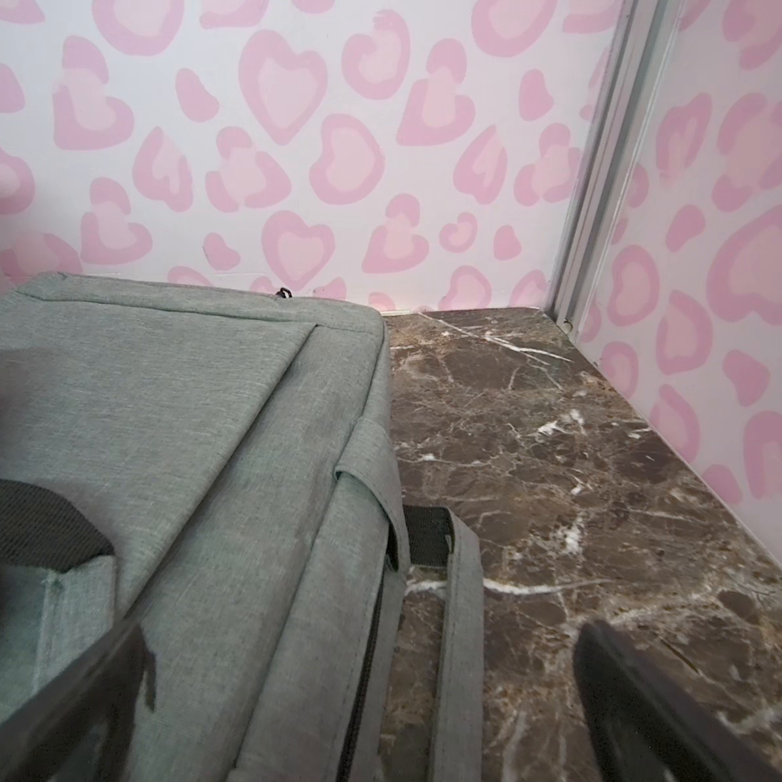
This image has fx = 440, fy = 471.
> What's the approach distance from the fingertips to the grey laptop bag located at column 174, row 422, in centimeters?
12.4 cm.
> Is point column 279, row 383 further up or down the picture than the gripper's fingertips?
Up.
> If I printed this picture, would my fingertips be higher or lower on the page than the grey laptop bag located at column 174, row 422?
Lower.
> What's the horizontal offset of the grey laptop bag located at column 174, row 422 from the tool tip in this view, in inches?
Left by 3.6 in.
